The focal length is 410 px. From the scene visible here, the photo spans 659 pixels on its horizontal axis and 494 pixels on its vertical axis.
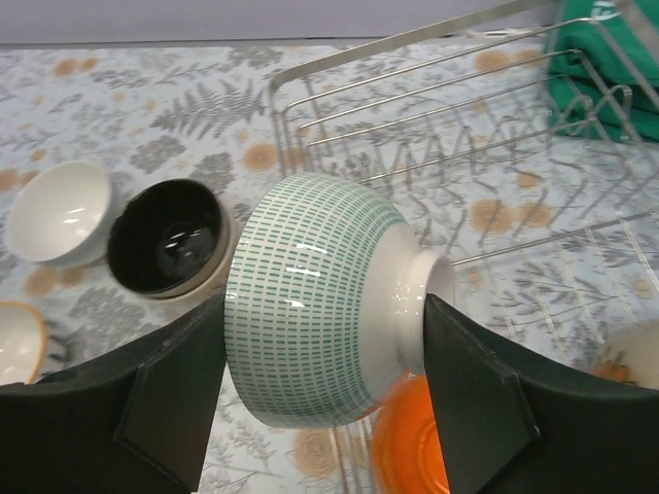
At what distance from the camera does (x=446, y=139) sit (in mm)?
435

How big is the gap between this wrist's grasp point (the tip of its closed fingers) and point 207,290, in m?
0.232

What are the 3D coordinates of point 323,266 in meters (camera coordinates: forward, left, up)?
(0.127, 0.002, -0.005)

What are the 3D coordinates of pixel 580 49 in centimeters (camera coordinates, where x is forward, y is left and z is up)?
(37.9, -23.7, 19.1)

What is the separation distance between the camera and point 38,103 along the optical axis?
22.95 inches

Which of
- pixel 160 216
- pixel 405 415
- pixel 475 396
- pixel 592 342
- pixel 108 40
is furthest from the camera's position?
pixel 108 40

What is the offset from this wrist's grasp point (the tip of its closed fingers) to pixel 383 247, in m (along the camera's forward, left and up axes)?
(-0.012, -0.020, 0.020)

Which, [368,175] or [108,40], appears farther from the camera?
[108,40]

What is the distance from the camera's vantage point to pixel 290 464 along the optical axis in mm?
336

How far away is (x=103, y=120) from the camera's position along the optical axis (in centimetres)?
54.3

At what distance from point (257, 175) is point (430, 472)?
341mm

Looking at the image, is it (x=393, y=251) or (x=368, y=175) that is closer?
(x=393, y=251)

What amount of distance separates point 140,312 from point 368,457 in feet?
0.873

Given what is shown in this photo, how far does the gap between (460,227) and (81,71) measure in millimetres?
590

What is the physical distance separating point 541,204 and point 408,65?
233 mm

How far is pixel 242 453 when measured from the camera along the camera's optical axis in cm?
34.6

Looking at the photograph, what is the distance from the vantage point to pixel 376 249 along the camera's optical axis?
0.135 m

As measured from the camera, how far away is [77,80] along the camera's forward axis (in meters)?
0.589

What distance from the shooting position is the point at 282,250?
12.8cm

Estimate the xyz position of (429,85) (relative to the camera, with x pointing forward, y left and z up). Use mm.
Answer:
(465, -116, 192)

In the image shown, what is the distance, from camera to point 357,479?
32.3 cm

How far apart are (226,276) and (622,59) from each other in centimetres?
40.2

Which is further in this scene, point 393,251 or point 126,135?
point 126,135

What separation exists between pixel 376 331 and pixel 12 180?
60.2 centimetres

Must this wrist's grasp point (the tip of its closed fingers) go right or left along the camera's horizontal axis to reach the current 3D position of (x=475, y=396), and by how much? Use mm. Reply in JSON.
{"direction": "right", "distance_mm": 35}

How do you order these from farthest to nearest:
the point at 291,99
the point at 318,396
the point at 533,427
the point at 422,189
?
the point at 291,99, the point at 422,189, the point at 318,396, the point at 533,427

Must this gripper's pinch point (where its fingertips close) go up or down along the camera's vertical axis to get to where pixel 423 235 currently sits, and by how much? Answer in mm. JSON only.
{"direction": "up", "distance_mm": 35}
